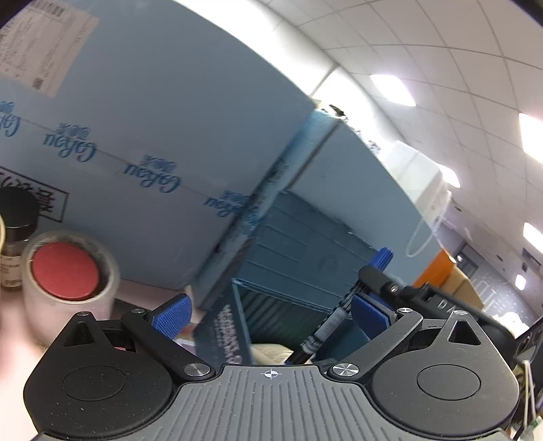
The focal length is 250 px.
1. Give the depth of the point at (x=152, y=135) relative to the camera. [cm] Just the number.
19
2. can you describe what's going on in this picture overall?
a black two-fingered gripper with blue pads is reaching toward a small open box on a light surface, with a dark, shiny item between its fingers. a big bluish-grey panel with printed markings fills much of the background, and there are a few round containers off to the left. the whole view is tilted, with a tiled ceiling and bright lights at the upper right.
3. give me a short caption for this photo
black gripper reaching into an open box
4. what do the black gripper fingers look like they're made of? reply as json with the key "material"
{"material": "plastic"}
5. Range to pixel (x=146, y=343)? [cm] Just the number.
7
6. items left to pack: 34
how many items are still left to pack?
there are 34 items left to pack.
